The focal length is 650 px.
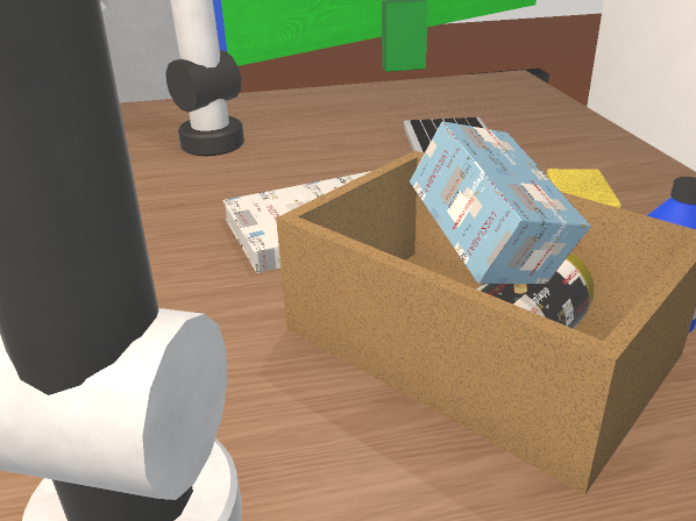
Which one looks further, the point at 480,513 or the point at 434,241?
the point at 434,241

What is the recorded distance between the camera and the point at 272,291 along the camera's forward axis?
68.5cm

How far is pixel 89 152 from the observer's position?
0.286 meters

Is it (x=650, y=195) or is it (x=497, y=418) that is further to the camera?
(x=650, y=195)

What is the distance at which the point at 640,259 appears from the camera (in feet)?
1.822

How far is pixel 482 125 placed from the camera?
1065 mm

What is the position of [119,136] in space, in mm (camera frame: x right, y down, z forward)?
(-106, -57, 304)

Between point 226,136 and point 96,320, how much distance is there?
0.729 meters

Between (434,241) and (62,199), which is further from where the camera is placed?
(434,241)

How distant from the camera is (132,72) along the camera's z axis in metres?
2.197

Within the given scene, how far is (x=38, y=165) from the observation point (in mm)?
275

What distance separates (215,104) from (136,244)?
2.354 feet

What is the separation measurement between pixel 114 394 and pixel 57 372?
30 mm

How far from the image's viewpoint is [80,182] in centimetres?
28.7

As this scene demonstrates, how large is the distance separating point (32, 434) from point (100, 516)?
7.5 centimetres

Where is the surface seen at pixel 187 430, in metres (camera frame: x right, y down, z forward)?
(-0.089, 0.095, 0.367)

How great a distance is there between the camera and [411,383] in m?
0.533

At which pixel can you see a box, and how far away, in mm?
(496, 206), 478 mm
